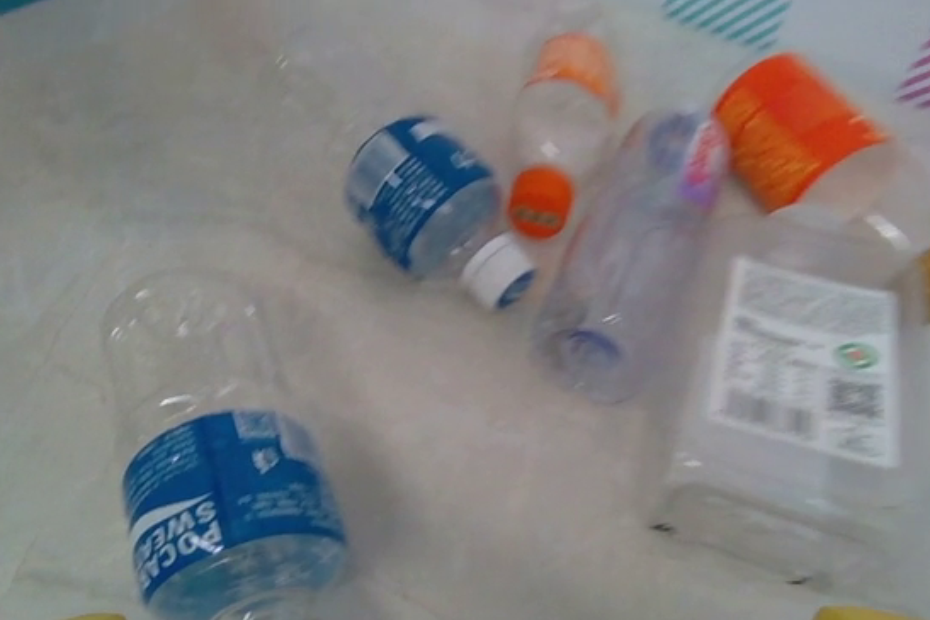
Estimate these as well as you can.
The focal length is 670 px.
(1) Any idea how wide the white printed label at pixel column 803, row 371 is?
(1) 1.2 centimetres (2) 6.1 centimetres (3) 2.1 centimetres (4) 3.6 centimetres
Solution: 2
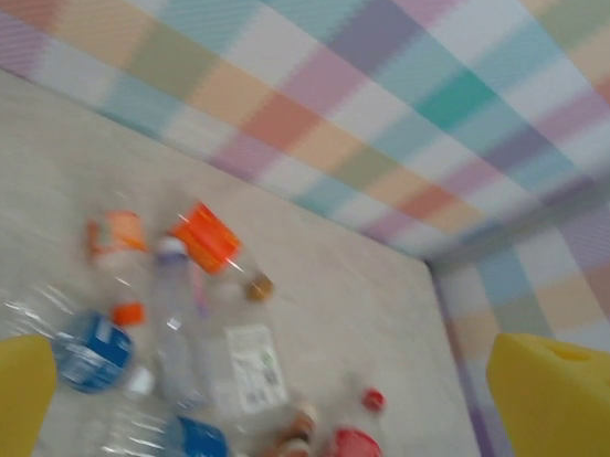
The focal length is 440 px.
(2) Any idea how wide the bottle at pixel column 176, row 314 is?
(1) 4.5 centimetres (2) 2.6 centimetres
Solution: 1
